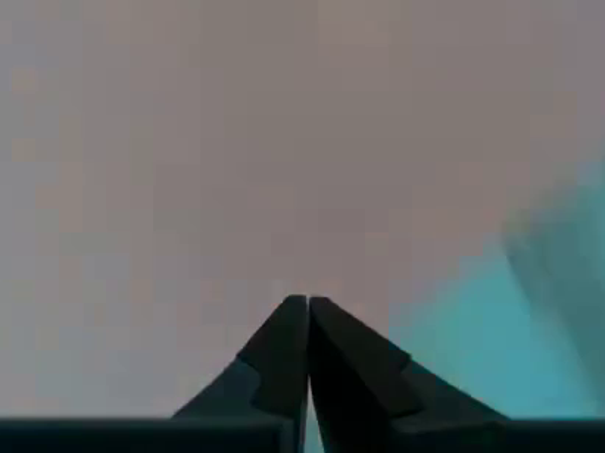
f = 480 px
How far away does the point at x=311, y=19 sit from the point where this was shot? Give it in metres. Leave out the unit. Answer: 0.133
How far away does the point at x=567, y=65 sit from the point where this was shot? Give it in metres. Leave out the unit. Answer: 0.134
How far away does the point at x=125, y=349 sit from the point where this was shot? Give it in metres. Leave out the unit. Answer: 0.157
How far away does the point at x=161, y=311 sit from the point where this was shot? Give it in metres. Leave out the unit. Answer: 0.154
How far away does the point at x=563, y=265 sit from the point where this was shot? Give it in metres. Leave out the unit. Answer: 0.146
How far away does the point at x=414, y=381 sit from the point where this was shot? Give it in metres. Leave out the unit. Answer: 0.066
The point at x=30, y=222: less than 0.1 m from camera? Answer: no
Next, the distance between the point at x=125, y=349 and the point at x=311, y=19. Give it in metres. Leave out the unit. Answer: 0.120
